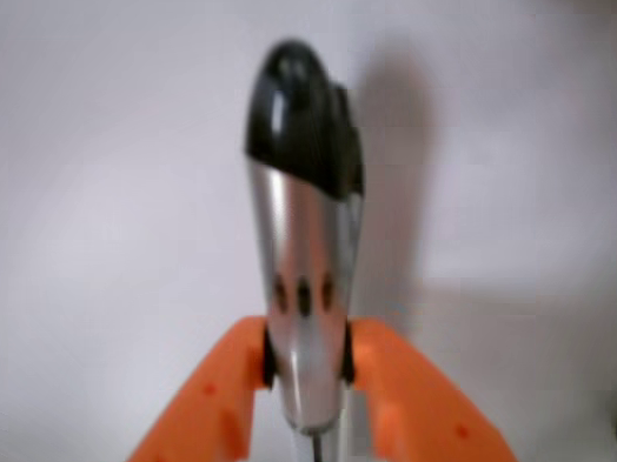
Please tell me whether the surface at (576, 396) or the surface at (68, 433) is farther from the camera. the surface at (68, 433)
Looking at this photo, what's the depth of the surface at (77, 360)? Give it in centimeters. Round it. approx. 12 centimetres
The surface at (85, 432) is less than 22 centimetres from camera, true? yes
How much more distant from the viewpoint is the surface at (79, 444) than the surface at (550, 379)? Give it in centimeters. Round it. approx. 3 centimetres
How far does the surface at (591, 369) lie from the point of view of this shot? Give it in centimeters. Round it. approx. 10 centimetres
